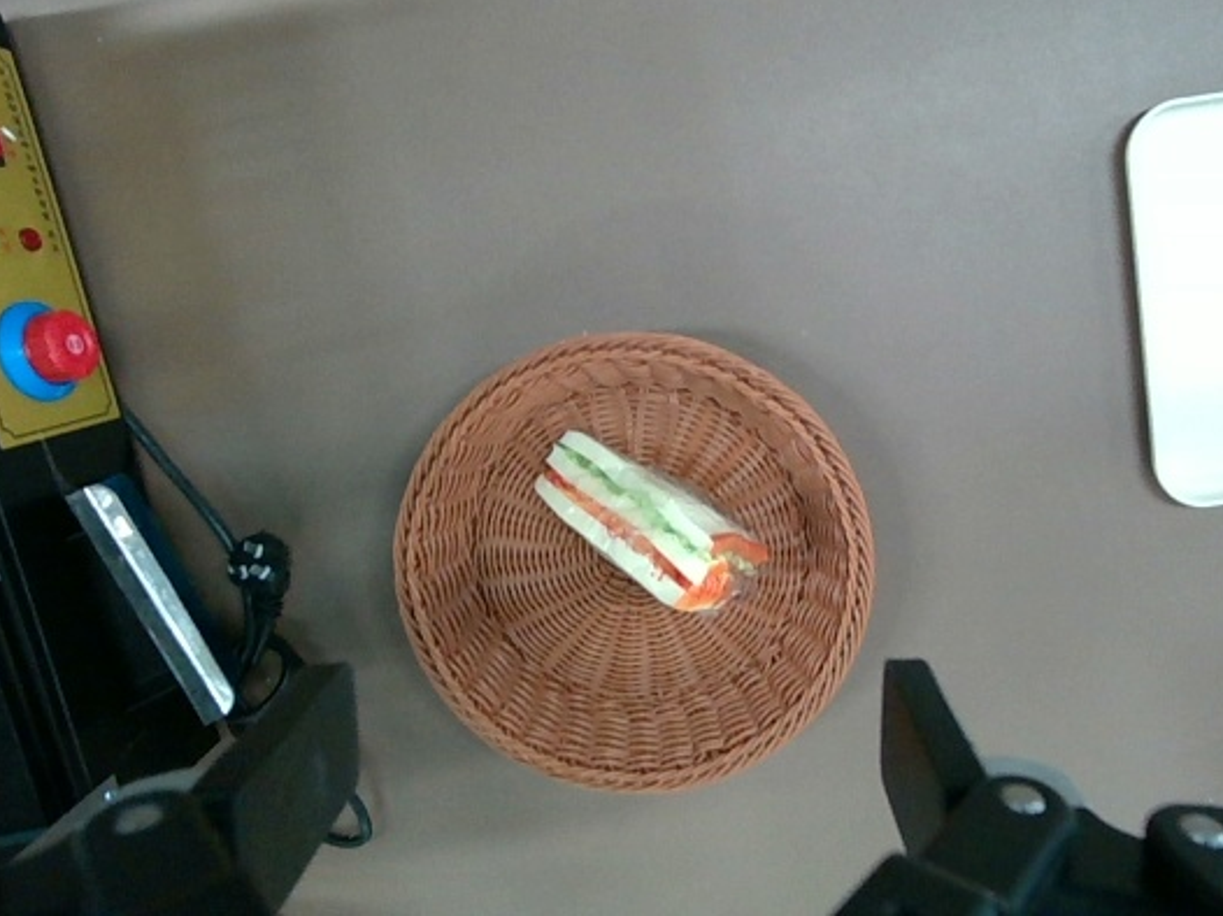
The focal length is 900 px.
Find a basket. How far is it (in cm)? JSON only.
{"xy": [461, 617], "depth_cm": 57.6}
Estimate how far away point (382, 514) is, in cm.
60.1
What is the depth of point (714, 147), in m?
0.575
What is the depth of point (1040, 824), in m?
0.100
